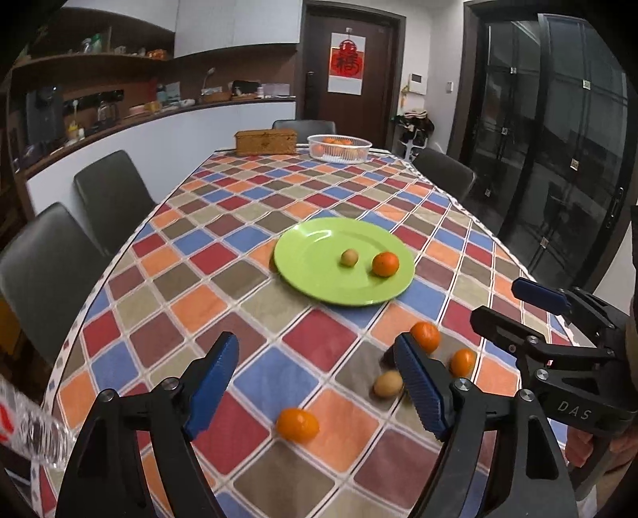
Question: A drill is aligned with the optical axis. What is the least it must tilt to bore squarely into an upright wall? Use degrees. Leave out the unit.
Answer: 37

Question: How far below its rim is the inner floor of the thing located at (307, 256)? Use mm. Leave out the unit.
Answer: 16

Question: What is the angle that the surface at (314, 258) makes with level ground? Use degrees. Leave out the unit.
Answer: 4

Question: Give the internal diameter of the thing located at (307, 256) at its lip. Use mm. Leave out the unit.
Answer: 196

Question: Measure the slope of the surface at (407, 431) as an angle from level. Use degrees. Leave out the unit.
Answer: 0

